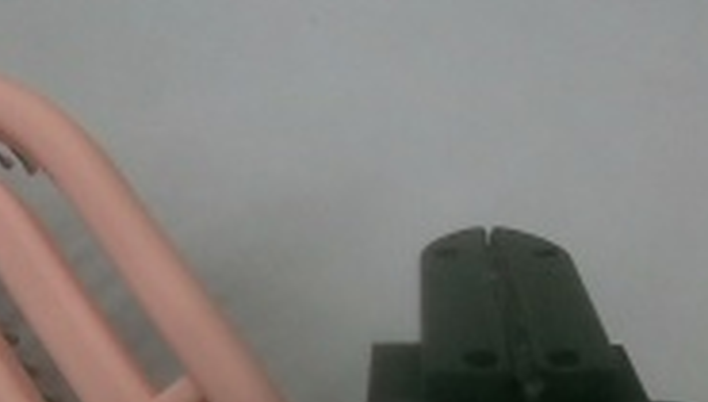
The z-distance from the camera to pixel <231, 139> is 13.9 centimeters.
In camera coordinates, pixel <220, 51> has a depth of 14.6 centimeters.
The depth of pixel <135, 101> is 13.9 centimeters.
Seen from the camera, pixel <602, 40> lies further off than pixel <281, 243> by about 3.1 centimeters.
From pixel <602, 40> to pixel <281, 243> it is 7.9 centimeters.
